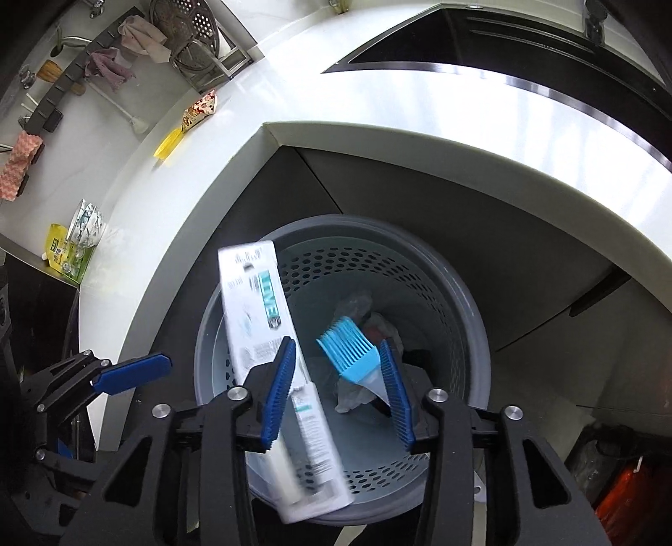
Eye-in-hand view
**Of the point at [266, 70] and the blue silicone brush at [347, 351], which has the smaller depth?**
blue silicone brush at [347, 351]

**Let me know the depth of the point at [502, 146]. Give it in cm.**
10.7

**Is distance camera to the point at [299, 139] smaller than 10 centimetres? Yes or no?**
No

**Give the depth of the point at [263, 204] relative to the camera. Give it in cm.**
28.0

**nearer the camera? the point at [262, 124] or the point at [192, 315]**
point at [262, 124]

